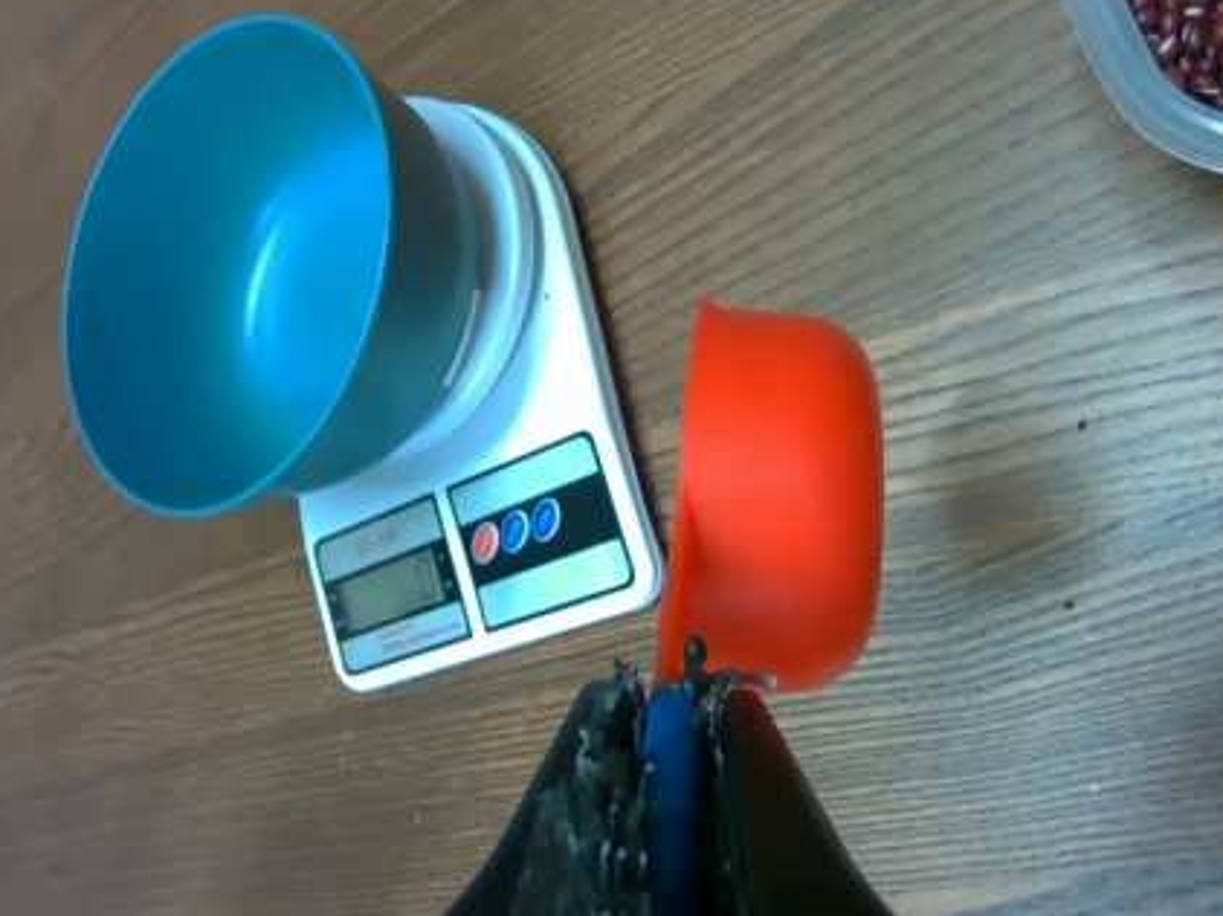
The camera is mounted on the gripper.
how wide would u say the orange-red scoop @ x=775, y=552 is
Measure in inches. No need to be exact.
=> 1 inch
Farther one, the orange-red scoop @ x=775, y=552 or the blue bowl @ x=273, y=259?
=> The blue bowl
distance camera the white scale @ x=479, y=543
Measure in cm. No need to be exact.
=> 34 centimetres
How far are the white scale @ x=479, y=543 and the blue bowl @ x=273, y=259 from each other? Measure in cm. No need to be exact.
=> 15 centimetres
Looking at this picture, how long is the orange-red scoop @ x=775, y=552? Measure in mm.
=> 53 millimetres
